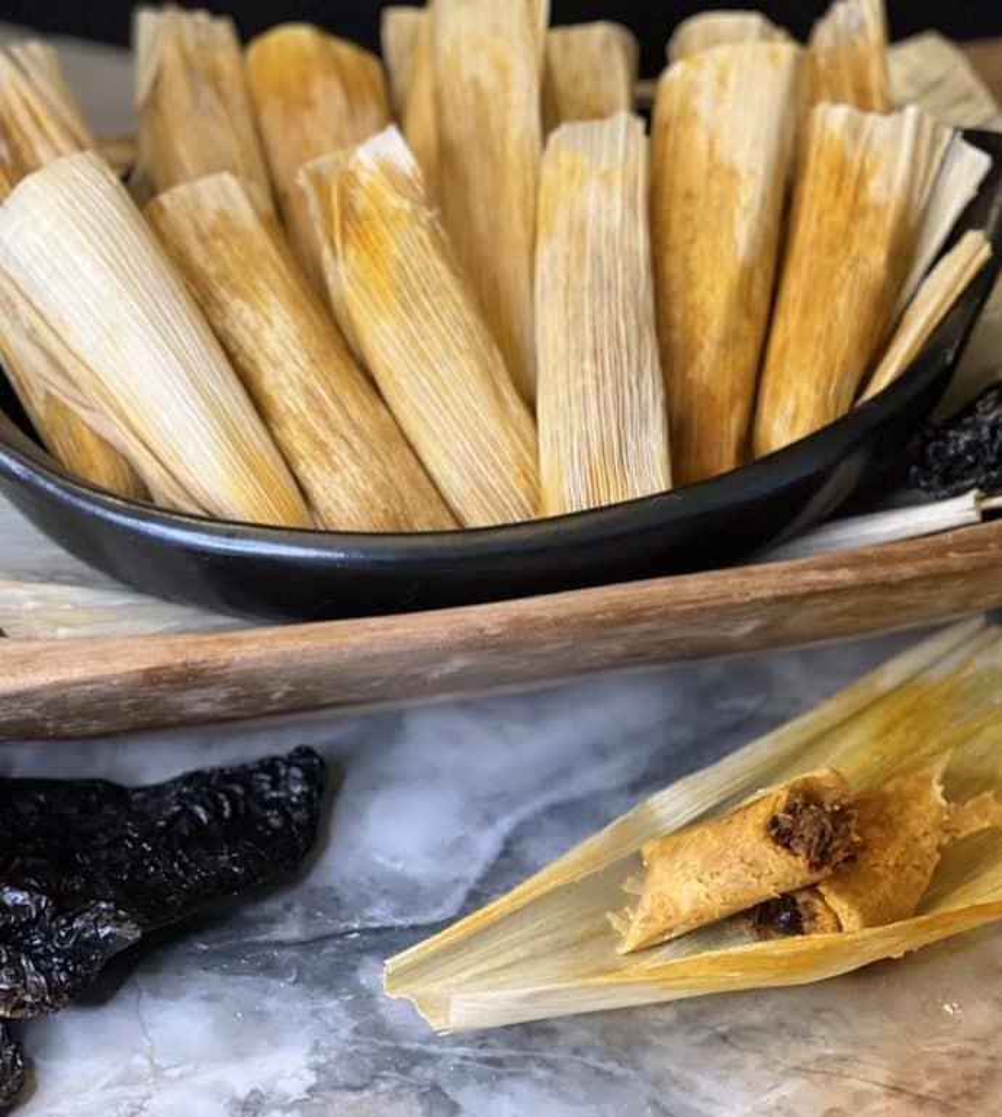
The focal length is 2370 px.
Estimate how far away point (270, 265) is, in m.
0.67
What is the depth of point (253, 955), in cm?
61.3
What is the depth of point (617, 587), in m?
0.60
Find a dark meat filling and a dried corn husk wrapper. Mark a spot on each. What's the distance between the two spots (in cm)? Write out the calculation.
Dark meat filling: pixel (815, 831), depth ≈ 58.4 cm
Dried corn husk wrapper: pixel (716, 238), depth ≈ 68.7 cm
Difference across the image ≈ 16.0 cm
Depth difference = 68.7 - 58.4 = 10.3 cm
Total distance = √(difference across the image² + depth difference²) = √(16.0² + 10.3²) = 19.0 cm
